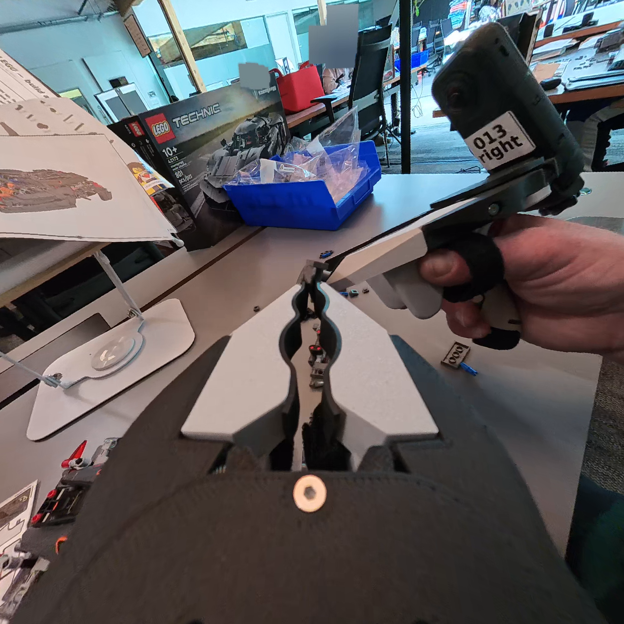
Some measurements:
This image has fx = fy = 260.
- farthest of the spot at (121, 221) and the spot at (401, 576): The spot at (121, 221).
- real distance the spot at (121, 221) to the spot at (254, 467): 36.9 centimeters.
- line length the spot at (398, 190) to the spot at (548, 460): 55.6 centimeters.
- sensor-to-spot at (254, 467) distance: 5.6 centimeters.
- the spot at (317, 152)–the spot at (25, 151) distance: 49.4 centimeters.
